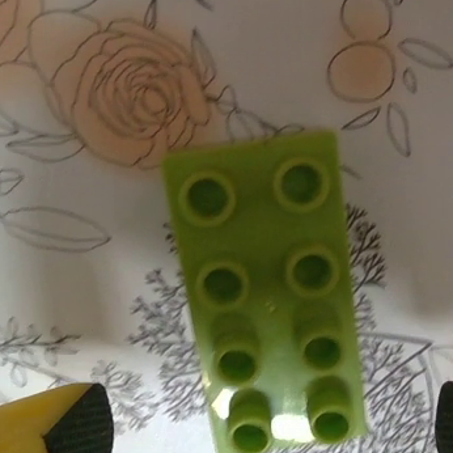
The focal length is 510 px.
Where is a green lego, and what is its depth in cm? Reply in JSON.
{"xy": [257, 206], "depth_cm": 9.0}
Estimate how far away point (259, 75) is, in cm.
9.5
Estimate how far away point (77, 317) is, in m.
0.105
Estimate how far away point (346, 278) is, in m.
0.095
